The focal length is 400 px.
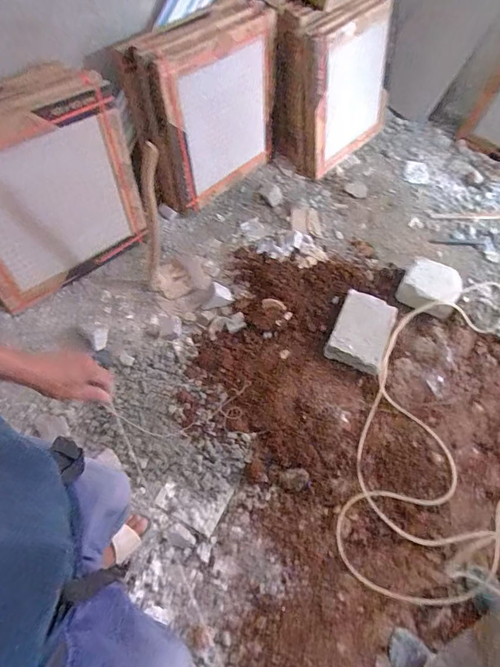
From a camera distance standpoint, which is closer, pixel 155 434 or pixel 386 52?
pixel 155 434

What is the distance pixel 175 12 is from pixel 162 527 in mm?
1756

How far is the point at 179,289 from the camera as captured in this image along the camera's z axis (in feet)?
5.414

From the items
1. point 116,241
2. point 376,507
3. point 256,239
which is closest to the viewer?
point 376,507

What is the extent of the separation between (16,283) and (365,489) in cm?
135.5

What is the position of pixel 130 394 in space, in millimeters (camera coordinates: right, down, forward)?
(-415, 212, 1395)

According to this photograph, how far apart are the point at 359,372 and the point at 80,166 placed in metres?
1.225

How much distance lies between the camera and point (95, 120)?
129.6 centimetres

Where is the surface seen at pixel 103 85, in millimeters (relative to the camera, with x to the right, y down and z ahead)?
(-447, -759, 1224)

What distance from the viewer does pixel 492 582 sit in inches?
46.50

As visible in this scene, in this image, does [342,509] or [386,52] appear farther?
[386,52]

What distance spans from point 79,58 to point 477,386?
176.8cm

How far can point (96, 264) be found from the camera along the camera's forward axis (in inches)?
63.36

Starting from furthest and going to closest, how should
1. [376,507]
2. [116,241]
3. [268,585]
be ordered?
[116,241] > [376,507] > [268,585]

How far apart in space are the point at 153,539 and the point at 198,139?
4.762 ft

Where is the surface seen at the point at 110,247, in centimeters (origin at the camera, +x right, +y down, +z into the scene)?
(-56.3, -34.7, 161.2)

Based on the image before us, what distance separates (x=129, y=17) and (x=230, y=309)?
3.402 feet

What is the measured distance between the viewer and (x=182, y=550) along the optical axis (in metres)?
1.177

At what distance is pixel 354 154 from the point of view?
2094 millimetres

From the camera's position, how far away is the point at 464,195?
2.071m

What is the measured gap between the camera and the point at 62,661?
420 millimetres

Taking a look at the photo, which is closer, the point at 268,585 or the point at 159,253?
the point at 268,585

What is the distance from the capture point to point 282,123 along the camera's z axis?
1965 mm
